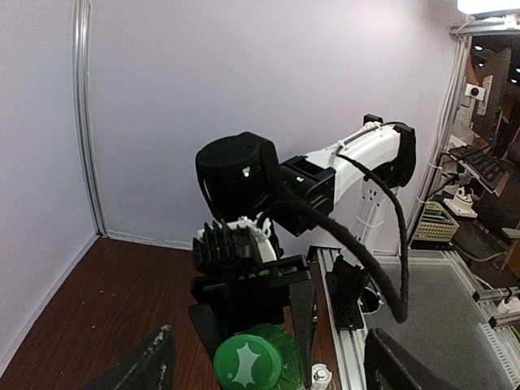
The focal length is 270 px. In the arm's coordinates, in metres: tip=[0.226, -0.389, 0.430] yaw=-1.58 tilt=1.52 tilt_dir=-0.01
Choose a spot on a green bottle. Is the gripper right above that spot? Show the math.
Green bottle: at (261, 359)
Where the gripper would land: (266, 369)
Offset right in the image ≈ -0.002 m
Offset up in the image ≈ 0.004 m
Image right, in the arm's axes = (cos(yaw), sin(yaw)) = (cos(-1.58), sin(-1.58)) = (-0.009, -1.000)
Image up, in the arm's axes = (-sin(yaw), cos(yaw)) = (1.000, -0.009)
Move = offset right × image right + offset up × image up = -0.002 × (-0.009, -1.000) + 0.004 × (1.000, -0.009) = (0.004, 0.002) m
Target = tip + move = (0.226, -0.389) + (0.004, 0.002) = (0.230, -0.387) m
Distance to move = √(0.004² + 0.002²) = 0.004 m
Lined up (within 0.02 m)? 0.004 < 0.02, so yes
